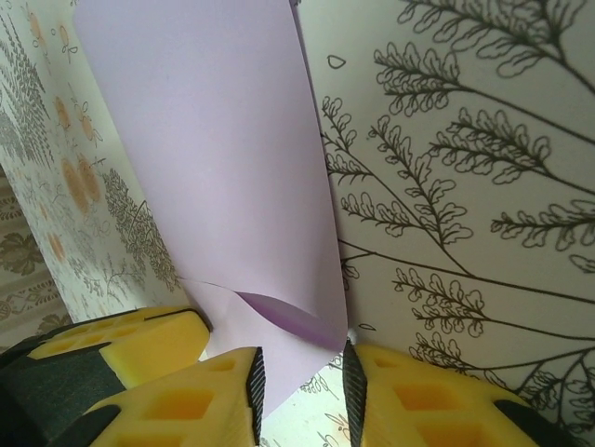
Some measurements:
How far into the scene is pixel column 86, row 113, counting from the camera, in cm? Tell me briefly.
Relative to the camera, pixel column 86, row 113 sits at a depth of 17.8 centimetres.

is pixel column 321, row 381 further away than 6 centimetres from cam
Yes

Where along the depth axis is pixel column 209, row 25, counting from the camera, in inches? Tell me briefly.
Looking through the camera, pixel column 209, row 25 is about 3.6 inches away.

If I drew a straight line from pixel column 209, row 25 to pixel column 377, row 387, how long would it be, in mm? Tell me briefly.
The 3D distance between pixel column 209, row 25 and pixel column 377, row 387 comes to 92 millimetres.

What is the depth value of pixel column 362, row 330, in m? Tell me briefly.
Measured from the camera, pixel column 362, row 330 is 0.091 metres away.

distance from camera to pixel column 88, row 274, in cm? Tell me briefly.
The range from the camera to pixel column 88, row 274 is 32.1 centimetres.

